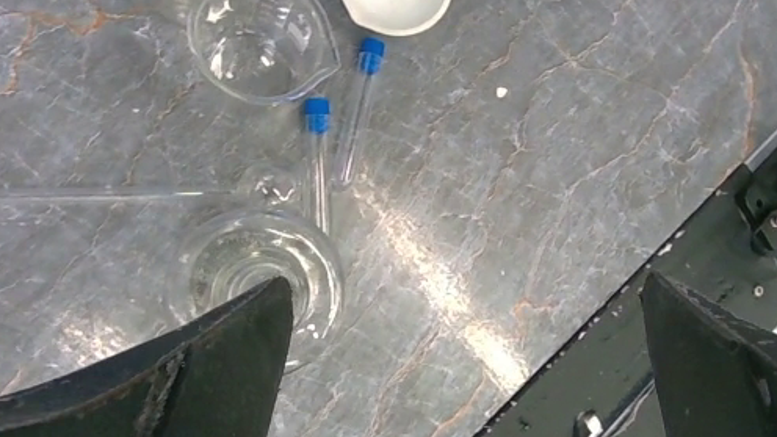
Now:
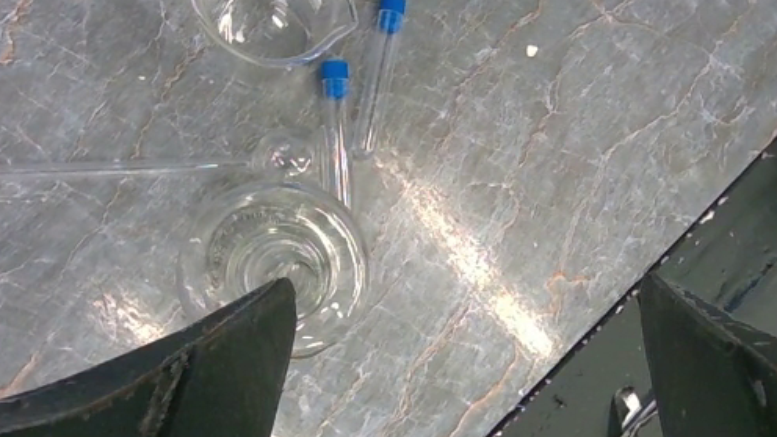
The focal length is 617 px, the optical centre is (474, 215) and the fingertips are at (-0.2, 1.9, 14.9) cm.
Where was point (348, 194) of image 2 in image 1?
[327, 222]
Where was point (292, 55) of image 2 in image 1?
[278, 93]
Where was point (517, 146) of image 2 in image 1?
[487, 180]
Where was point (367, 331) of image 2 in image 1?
[341, 352]
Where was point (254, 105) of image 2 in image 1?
[240, 138]
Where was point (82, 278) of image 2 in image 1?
[70, 297]
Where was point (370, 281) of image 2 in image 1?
[345, 304]
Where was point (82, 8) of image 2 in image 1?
[82, 45]
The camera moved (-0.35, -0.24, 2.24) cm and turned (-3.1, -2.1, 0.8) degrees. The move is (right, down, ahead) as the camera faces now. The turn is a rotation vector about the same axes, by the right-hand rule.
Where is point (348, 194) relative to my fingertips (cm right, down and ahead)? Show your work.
Match in image 1: (327, 222)
Lens distortion: small
Without the rotation = (327, 222) rotated by (3.1, 2.1, -0.8) degrees = (350, 191)
Disparity in y = 191 - 194 = -3 px, too small to triangulate
Estimated depth ≈ 31.2 cm
Right of the camera = (x - centre x) × depth / focal length = (348 - 474) × 31.2 / 617 = -6.4 cm
Down from the camera = (y - centre y) × depth / focal length = (194 - 215) × 31.2 / 617 = -1.1 cm
From the fingertips = (right, down, depth) - fingertips = (-6.4, -1.1, 31.2) - (-0.2, 1.9, 14.9) = (-6.2, -3.0, 16.3) cm
Would the fingertips close on that exact spot? no
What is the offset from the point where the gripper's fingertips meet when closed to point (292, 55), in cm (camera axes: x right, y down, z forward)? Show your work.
Match in image 1: (278, 93)
Lens distortion: small
Without the rotation = (278, 93) rotated by (3.1, 2.1, -0.8) degrees = (299, 62)
Disparity in x = 299 - 292 = 7 px, too small to triangulate
Estimated depth ≈ 30.1 cm
Right of the camera = (x - centre x) × depth / focal length = (292 - 474) × 30.1 / 617 = -8.9 cm
Down from the camera = (y - centre y) × depth / focal length = (55 - 215) × 30.1 / 617 = -7.8 cm
From the fingertips = (right, down, depth) - fingertips = (-8.9, -7.8, 30.1) - (-0.2, 1.9, 14.9) = (-8.7, -9.7, 15.2) cm
Would the fingertips close on that exact spot? no
